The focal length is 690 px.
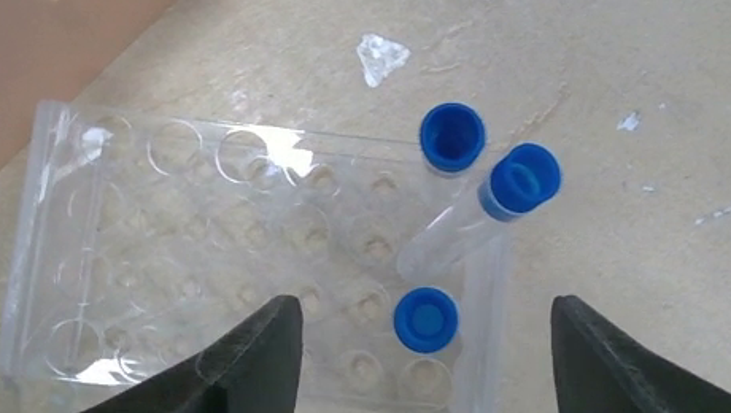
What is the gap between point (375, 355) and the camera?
217mm

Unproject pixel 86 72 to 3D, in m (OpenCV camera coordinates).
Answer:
(-0.087, -0.042, 0.229)

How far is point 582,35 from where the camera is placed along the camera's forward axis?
0.228 m

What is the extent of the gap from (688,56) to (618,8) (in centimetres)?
2.9

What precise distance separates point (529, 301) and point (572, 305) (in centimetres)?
8.4

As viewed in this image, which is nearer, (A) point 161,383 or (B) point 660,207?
(A) point 161,383

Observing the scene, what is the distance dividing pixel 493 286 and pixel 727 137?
9.4 cm

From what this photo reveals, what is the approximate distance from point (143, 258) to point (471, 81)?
0.120m

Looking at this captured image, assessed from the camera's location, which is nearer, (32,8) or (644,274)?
(32,8)

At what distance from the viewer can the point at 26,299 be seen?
8.80 inches

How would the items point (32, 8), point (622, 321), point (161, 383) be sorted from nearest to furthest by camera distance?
point (161, 383) < point (32, 8) < point (622, 321)

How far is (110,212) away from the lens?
0.229 meters

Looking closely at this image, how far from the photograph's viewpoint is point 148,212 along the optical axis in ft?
0.747

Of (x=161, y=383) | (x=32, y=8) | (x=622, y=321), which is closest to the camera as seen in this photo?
(x=161, y=383)

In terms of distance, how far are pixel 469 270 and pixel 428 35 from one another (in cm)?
7.9

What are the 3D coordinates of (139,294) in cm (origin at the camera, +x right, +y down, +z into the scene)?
(-7.1, 2.8, 22.4)

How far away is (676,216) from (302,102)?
12.8 centimetres

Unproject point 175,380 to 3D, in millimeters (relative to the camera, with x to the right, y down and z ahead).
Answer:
(-26, 25, 99)

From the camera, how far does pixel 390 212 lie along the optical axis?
223 millimetres

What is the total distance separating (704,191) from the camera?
0.717 feet

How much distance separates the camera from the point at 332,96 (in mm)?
230

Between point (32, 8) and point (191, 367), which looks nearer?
point (191, 367)

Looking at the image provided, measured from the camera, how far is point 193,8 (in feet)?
0.778
